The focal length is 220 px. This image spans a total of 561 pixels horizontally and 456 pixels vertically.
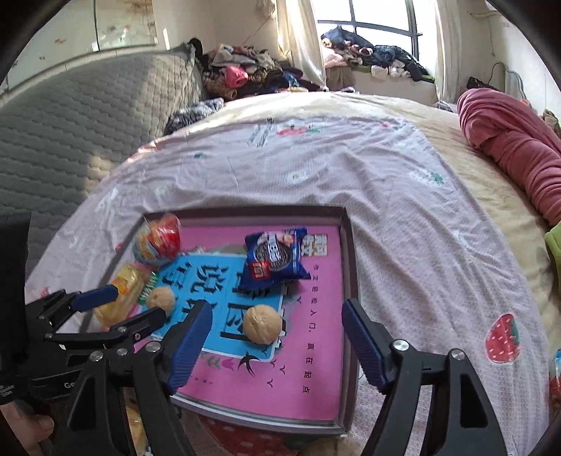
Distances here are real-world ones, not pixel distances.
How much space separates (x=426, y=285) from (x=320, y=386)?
14.5 centimetres

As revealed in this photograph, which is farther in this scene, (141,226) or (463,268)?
(141,226)

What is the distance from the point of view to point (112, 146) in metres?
0.607

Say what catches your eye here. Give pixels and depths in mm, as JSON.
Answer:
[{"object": "tray", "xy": [349, 267], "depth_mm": 202}]

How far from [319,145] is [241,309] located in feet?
1.200

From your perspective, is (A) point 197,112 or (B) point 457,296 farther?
(A) point 197,112

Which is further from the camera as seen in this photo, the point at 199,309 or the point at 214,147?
the point at 214,147

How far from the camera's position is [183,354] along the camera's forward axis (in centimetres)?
7.4

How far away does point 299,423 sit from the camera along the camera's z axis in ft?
0.399

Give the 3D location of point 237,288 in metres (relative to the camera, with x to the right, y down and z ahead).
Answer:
(-0.043, 0.045, 0.220)

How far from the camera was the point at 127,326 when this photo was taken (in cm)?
11.6

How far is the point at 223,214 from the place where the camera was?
277mm

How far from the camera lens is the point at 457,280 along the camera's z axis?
17.8 centimetres

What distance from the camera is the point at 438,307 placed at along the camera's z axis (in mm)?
163

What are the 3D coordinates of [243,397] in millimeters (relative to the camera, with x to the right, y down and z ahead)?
(-28, 125, 144)

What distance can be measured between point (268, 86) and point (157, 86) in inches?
33.74

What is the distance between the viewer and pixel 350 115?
0.648 m

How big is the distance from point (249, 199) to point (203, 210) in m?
0.068
